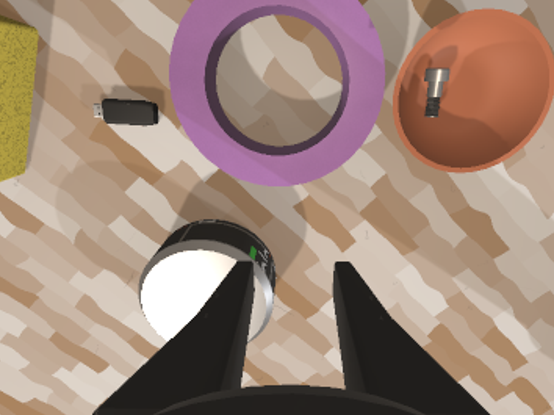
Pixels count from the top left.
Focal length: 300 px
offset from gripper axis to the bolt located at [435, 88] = 7.8 centimetres right and 5.3 centimetres up
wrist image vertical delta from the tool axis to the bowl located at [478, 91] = 5.0 centimetres up
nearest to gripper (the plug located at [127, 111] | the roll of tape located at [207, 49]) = the roll of tape
